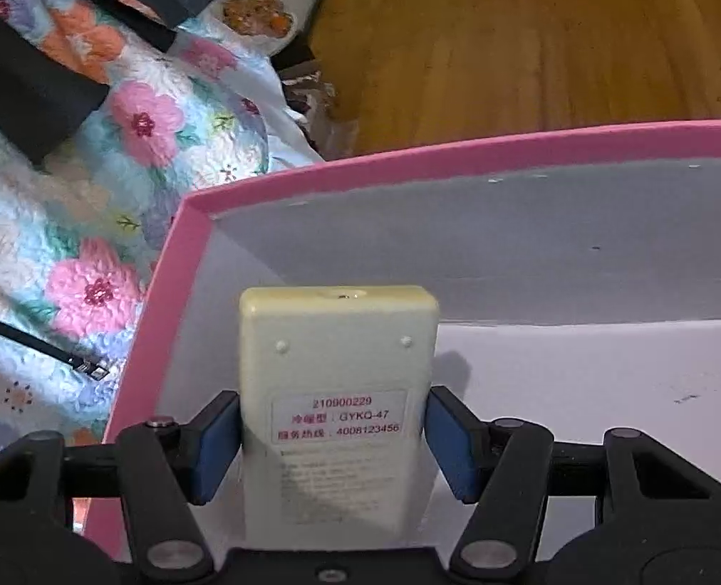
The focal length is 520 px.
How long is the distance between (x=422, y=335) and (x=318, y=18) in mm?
2035

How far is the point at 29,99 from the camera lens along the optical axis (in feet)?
2.095

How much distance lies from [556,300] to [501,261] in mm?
33

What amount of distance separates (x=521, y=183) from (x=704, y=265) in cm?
6.9

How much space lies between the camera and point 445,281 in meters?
0.177

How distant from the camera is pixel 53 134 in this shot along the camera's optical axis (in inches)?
26.67

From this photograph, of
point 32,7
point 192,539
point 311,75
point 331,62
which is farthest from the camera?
point 331,62

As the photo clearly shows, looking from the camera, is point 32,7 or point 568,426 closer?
point 568,426

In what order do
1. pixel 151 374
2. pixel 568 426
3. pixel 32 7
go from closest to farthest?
1. pixel 151 374
2. pixel 568 426
3. pixel 32 7

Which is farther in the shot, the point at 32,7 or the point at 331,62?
the point at 331,62

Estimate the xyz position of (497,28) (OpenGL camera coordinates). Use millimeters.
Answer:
(414, 775, -1390)

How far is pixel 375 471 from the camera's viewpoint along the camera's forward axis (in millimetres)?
128

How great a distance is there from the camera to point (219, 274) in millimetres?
177

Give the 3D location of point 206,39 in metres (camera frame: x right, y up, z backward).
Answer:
(-0.293, 0.491, -0.913)

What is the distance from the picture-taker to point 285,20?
142.2 cm

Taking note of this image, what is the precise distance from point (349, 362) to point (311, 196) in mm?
51

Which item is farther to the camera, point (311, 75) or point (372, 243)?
point (311, 75)

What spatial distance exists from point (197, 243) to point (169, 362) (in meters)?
0.040

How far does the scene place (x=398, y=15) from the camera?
163.0 centimetres

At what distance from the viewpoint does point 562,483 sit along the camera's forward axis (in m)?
0.088

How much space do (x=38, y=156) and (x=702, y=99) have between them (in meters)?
1.340

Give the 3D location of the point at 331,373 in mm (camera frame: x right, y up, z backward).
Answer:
(-6, -19, -120)

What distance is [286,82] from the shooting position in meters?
1.411
